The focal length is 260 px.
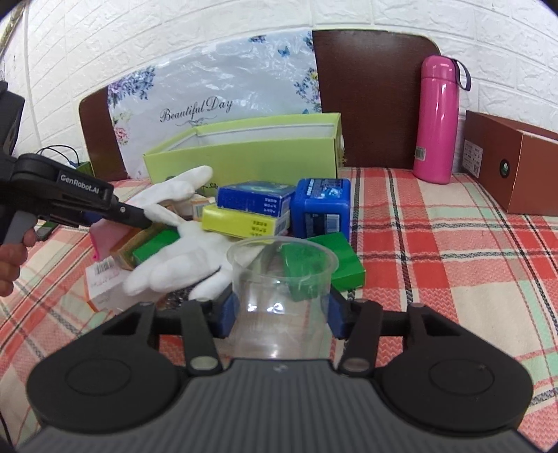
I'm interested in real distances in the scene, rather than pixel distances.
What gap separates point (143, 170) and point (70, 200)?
1.514 feet

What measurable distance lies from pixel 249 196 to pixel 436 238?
0.199 meters

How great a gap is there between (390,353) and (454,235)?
16.6 cm

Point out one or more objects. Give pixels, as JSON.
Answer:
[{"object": "clear cup", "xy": [281, 275]}]

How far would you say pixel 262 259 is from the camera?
154 millimetres

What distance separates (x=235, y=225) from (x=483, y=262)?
0.798 ft

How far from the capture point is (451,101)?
11.08 inches

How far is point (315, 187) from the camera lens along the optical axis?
0.851 ft

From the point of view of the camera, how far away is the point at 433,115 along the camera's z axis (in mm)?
303

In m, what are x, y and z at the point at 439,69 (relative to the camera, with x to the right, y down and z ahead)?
(0.229, -0.227, 0.269)

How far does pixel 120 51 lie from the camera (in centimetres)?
41.8

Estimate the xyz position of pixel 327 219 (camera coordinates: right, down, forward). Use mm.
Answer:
(45, -8, 245)

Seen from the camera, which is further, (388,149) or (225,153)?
(388,149)

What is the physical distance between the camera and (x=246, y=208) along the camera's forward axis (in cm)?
21.4

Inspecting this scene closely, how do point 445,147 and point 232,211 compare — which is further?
point 445,147

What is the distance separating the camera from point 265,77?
1.277 feet

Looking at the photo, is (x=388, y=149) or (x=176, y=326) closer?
(x=176, y=326)

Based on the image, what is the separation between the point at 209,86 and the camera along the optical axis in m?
0.417
